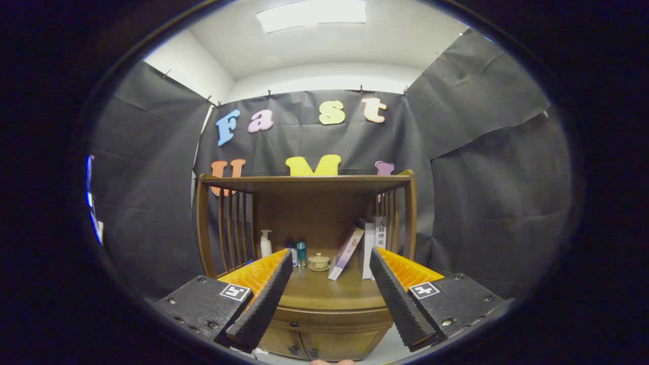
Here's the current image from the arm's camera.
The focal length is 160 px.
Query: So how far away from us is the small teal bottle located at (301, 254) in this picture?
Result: Depth: 60.4 centimetres.
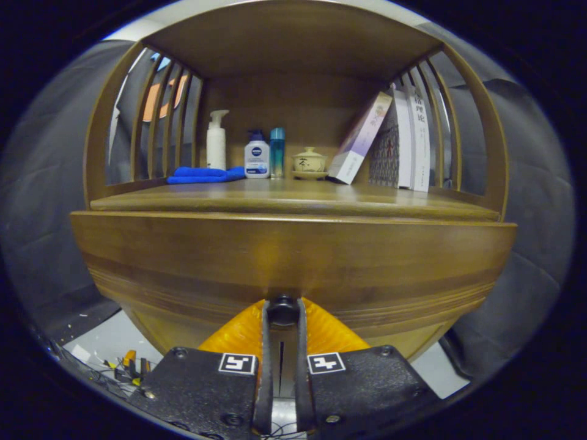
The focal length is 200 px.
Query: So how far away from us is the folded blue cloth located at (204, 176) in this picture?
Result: Depth: 34.6 centimetres.
